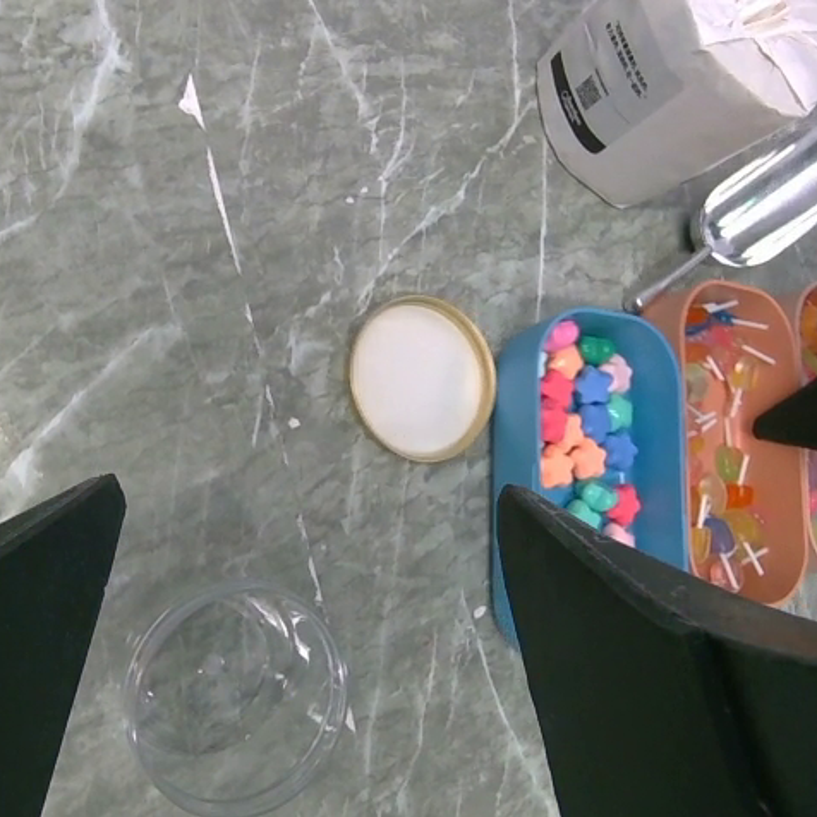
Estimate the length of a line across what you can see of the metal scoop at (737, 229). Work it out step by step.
True size ≈ 5.9 cm
Endpoints: (711, 192), (760, 263)
Size in pixels = sqrt((760 - 711)^2 + (263 - 192)^2) = 86 px
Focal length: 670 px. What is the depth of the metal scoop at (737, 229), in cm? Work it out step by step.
Distance from the camera = focal length * true size / size in pixels = 670 * 5.9 / 86 = 46.0 cm
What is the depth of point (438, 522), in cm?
35.1
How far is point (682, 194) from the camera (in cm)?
45.0
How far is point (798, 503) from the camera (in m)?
0.404
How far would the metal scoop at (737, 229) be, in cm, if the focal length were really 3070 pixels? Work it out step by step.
Distance from the camera = focal length * true size / size in pixels = 3070 * 5.9 / 86 = 210.6 cm
